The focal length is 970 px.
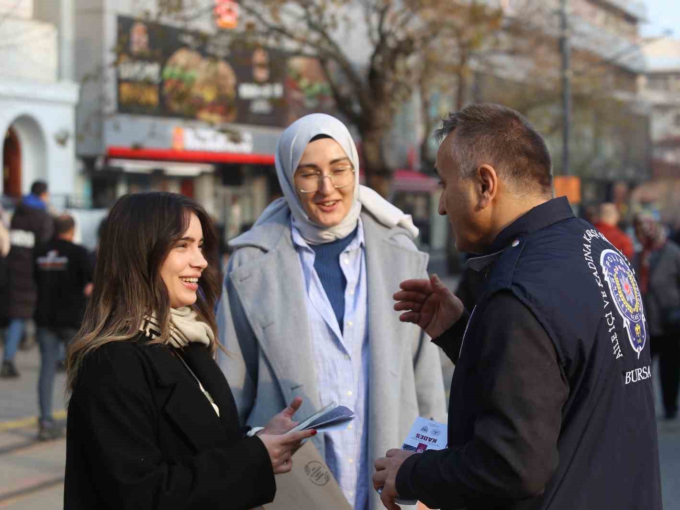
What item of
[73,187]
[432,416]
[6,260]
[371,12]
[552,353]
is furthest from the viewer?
[73,187]

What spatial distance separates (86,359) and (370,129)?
15.0m

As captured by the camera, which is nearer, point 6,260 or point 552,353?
point 552,353

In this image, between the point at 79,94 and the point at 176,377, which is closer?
the point at 176,377

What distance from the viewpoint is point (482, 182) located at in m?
2.23

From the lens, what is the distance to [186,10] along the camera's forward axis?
1798 cm

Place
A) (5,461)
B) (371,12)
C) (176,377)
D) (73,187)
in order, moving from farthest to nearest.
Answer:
1. (73,187)
2. (371,12)
3. (5,461)
4. (176,377)

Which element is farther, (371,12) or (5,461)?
(371,12)

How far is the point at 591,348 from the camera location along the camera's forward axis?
204 centimetres

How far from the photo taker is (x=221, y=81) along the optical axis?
27.5 m

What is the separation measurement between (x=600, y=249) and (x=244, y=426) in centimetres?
154

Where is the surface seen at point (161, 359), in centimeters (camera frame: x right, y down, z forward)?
(-44, 26, 241)

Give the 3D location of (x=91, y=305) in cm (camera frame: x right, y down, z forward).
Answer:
(-64, 13, 251)

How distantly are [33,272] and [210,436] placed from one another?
25.2 feet

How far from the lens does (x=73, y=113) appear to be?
82.6 ft

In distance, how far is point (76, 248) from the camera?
9040 millimetres

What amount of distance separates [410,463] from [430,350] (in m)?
1.32

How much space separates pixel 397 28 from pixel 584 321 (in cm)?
1578

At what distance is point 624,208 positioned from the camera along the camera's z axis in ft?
114

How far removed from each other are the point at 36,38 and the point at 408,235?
2258 cm

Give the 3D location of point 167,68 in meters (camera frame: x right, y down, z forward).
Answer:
(-4.63, -5.01, 26.10)

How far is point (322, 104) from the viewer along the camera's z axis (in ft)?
85.2

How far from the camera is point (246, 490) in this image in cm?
240
